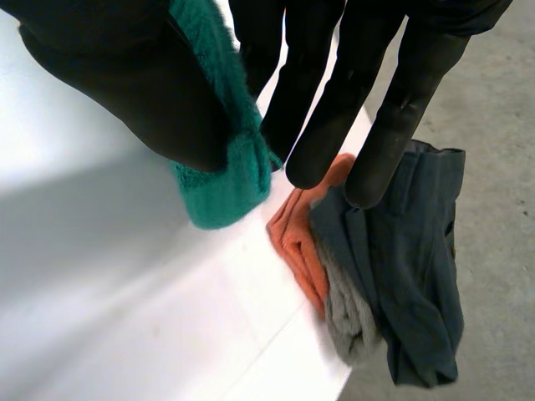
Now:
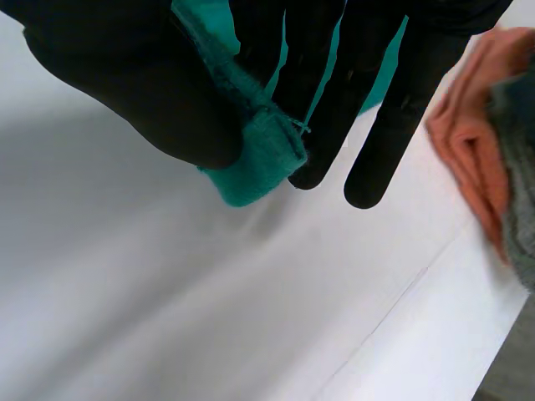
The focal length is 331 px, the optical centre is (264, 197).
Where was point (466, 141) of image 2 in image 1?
[294, 243]
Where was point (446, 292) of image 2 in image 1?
[282, 369]
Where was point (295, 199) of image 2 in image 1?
[142, 301]
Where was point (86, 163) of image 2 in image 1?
out of view
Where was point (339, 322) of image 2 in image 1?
out of view
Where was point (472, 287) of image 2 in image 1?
[306, 361]
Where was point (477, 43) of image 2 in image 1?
hidden
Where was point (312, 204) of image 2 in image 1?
[158, 304]
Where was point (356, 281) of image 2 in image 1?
[197, 370]
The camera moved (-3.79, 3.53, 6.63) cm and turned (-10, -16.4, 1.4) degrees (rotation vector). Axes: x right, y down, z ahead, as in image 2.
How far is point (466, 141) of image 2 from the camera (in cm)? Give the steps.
Match in image 1: (294, 243)
Lens distortion: small
With the camera's turn undone = (294, 243) rotated by (10, 16.4, -1.4) degrees = (395, 184)
Disparity in x = 395 - 466 = -71 px
Pixels from centre = 395 - 264 = 131 px
Depth = (focal length * move right - pixels from centre * move ahead) / disparity = (331 * (-3.79) - 131 * 6.63) / (-71) = (-1254.49 - 868.53) / (-71) = -2123.02 / (-71) = 29.9 cm
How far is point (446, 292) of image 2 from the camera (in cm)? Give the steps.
Match in image 1: (282, 369)
Lens distortion: small
With the camera's turn undone = (282, 369) rotated by (10, 16.4, -1.4) degrees = (380, 307)
Disparity in x = 380 - 446 = -66 px
Pixels from centre = 380 - 264 = 116 px
Depth = (focal length * move right - pixels from centre * move ahead) / disparity = (331 * (-3.79) - 116 * 6.63) / (-66) = (-1254.49 - 769.08) / (-66) = -2023.57 / (-66) = 30.7 cm
